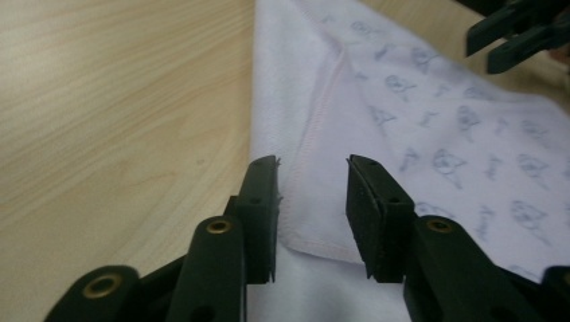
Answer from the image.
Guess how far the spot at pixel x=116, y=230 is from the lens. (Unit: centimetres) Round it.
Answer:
13 centimeters
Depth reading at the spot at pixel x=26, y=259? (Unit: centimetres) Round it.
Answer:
11 centimeters
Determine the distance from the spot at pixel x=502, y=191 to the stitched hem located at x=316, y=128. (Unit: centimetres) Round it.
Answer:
15 centimeters
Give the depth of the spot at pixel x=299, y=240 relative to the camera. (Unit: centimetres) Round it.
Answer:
13 centimeters
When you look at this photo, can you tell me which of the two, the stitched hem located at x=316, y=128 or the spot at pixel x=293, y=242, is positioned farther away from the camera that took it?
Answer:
the stitched hem located at x=316, y=128
